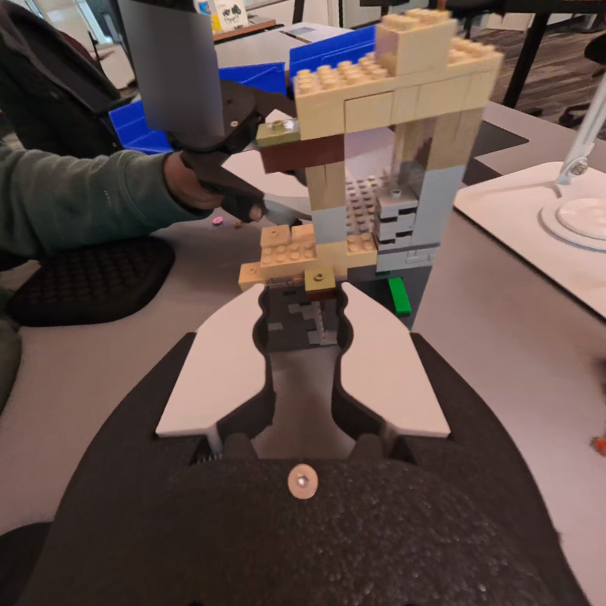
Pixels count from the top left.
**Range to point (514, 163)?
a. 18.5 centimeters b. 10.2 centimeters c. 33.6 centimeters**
c

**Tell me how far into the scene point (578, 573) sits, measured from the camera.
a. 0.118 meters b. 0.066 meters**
a

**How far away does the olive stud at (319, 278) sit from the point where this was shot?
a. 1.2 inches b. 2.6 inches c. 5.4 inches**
c

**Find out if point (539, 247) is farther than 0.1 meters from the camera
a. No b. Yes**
b

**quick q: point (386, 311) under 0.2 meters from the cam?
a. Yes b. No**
a

